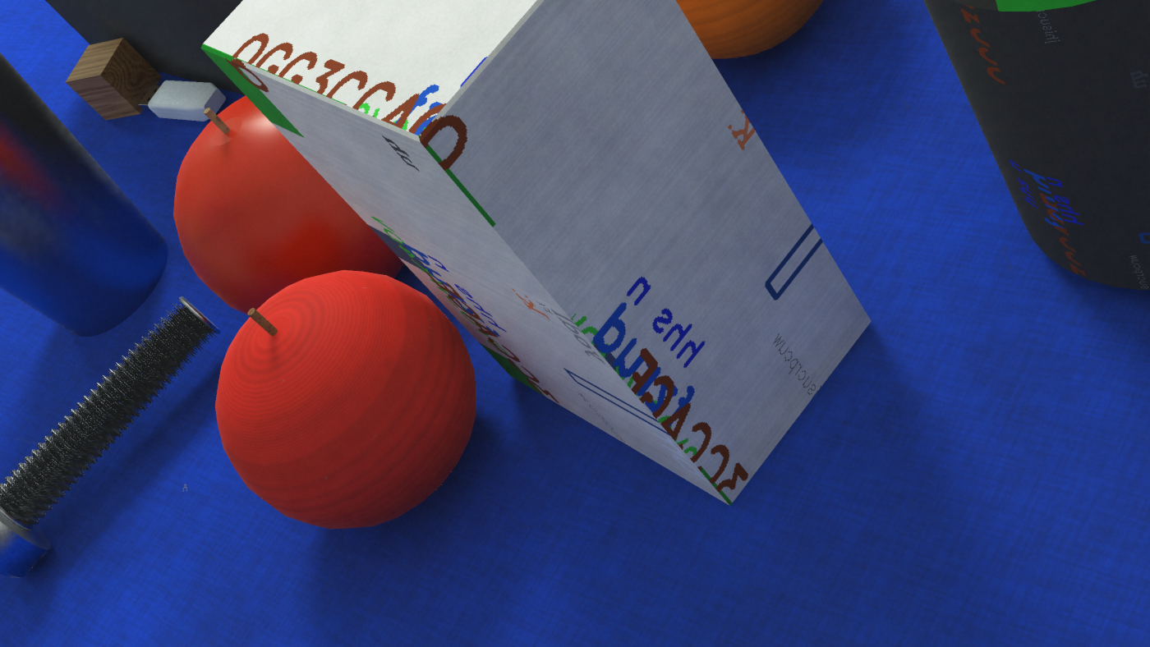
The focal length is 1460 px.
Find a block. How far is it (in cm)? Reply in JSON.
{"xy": [112, 79], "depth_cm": 67.4}
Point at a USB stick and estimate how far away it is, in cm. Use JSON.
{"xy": [182, 100], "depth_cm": 65.2}
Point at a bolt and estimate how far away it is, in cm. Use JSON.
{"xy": [91, 434], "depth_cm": 51.6}
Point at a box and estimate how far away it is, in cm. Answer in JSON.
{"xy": [570, 205], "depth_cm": 31.6}
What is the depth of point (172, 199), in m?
0.626
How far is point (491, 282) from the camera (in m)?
0.354
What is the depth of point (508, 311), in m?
0.370
